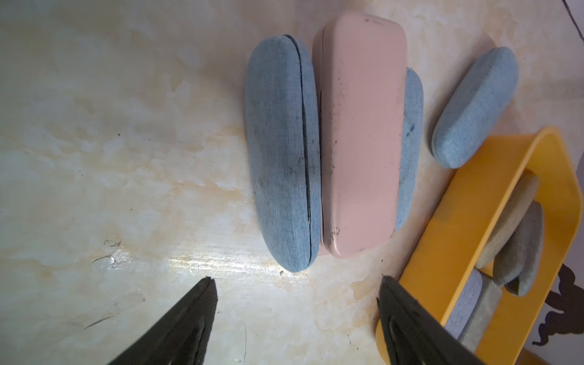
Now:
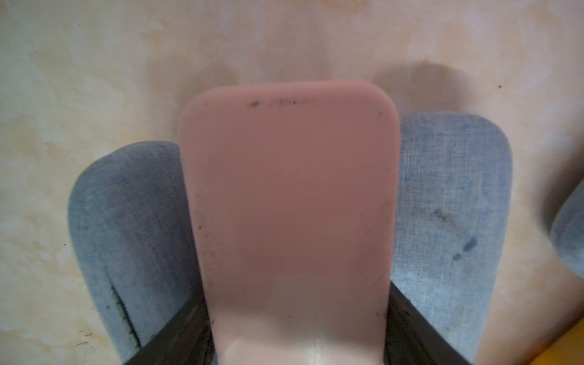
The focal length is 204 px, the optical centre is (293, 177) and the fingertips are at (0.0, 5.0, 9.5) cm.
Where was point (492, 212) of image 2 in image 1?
[419, 112]
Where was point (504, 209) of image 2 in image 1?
[422, 112]
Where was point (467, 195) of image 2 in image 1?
[411, 102]
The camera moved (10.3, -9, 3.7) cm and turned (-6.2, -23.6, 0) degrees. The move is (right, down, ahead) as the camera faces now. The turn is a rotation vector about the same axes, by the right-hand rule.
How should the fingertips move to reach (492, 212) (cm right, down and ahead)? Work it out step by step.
In image 1: (419, 112)
Lens distortion: small
Without the rotation = (419, 112) rotated by (6.2, 23.6, 0) degrees = (603, 45)
Parallax in y = 45 − 212 = -167 px
Pixels from centre = 45 − 177 = -132 px
Depth = (focal length × move down − pixels from centre × move ahead) ÷ parallax = (204 × (-9) − (-132) × 3.7) ÷ (-167) = (-1836 − (-488.4)) ÷ (-167) = -1347.6 ÷ (-167) = 8.1 cm
Right of the camera = (x − centre x) × depth ÷ focal length = (492 − 293) × 8.1 ÷ 204 = 7.9 cm
Down from the camera = (y − centre y) × depth ÷ focal length = (212 − 177) × 8.1 ÷ 204 = 1.4 cm
From the fingertips = (right, down, depth) − fingertips = (7.9, 1.4, 8.1) − (0.0, 5.0, 9.5) = (7.9, -3.6, -1.4) cm
Between the fingers? no
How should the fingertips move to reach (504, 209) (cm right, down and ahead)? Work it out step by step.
In image 1: (422, 112)
Lens distortion: small
Without the rotation = (422, 112) rotated by (6.2, 23.6, 0) degrees = (611, 44)
Parallax in y = 44 − 209 = -165 px
Pixels from centre = 44 − 177 = -133 px
Depth = (focal length × move down − pixels from centre × move ahead) ÷ parallax = (204 × (-9) − (-133) × 3.7) ÷ (-165) = (-1836 − (-492.1)) ÷ (-165) = -1343.9 ÷ (-165) = 8.1 cm
Right of the camera = (x − centre x) × depth ÷ focal length = (504 − 293) × 8.1 ÷ 204 = 8.4 cm
Down from the camera = (y − centre y) × depth ÷ focal length = (209 − 177) × 8.1 ÷ 204 = 1.3 cm
From the fingertips = (right, down, depth) − fingertips = (8.4, 1.3, 8.1) − (0.0, 5.0, 9.5) = (8.4, -3.7, -1.4) cm
Between the fingers? no
